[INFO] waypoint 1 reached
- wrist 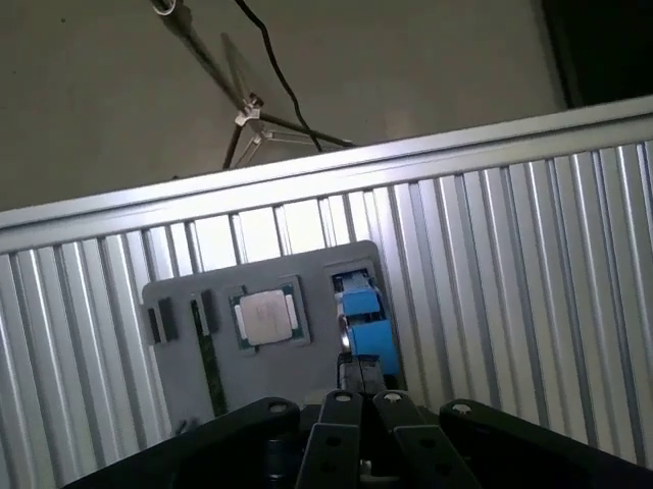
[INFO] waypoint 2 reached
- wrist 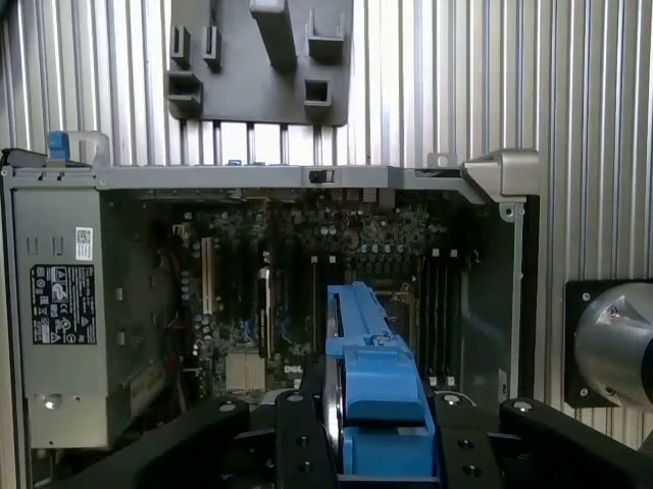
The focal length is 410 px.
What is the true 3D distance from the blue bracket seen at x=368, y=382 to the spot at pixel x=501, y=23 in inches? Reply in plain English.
About 19.8 in apart.
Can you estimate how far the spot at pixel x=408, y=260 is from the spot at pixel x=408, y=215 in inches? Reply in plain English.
About 2.0 in apart.
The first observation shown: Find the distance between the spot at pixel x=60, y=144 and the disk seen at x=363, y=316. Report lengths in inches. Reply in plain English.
approx 51.9 in
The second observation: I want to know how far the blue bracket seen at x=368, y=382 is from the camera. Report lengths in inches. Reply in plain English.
The depth is 4.4 in.
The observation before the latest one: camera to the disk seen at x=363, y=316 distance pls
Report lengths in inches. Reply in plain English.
It's about 8.0 in away.
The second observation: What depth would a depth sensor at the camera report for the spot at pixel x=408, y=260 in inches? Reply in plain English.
Its depth is about 18.3 in.
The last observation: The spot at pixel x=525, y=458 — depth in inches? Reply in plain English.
4.2 in or so.
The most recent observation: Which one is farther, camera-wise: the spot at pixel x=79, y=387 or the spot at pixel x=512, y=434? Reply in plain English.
The spot at pixel x=79, y=387 is further away.
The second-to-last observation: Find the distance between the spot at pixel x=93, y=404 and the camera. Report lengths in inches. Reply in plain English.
The depth is 13.9 in.
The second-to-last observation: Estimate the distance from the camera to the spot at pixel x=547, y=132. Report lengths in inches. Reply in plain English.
13.8 in or so.
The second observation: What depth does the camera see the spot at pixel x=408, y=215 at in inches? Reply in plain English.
Roughly 18.2 in from the viewpoint.
